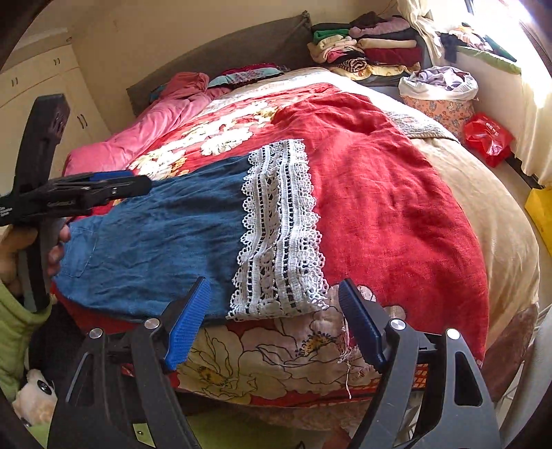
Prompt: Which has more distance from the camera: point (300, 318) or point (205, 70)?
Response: Point (205, 70)

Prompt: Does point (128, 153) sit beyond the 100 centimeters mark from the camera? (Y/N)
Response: N

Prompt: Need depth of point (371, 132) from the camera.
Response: 27.0 centimeters

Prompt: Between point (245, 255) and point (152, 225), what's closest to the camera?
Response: Point (245, 255)

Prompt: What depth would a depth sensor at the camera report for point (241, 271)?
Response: 16.0 centimeters

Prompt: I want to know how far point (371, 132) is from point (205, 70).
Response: 215.1 centimeters

